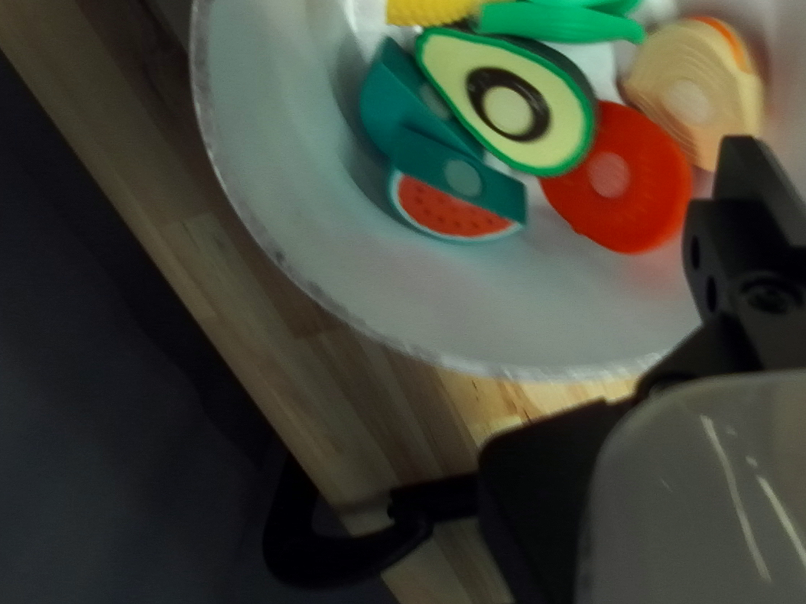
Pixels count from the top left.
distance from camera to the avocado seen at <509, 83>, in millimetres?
That's 265 mm.

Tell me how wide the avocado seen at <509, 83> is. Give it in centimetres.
About 3.9 cm.

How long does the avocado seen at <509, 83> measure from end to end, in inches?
Around 2.4 in long.

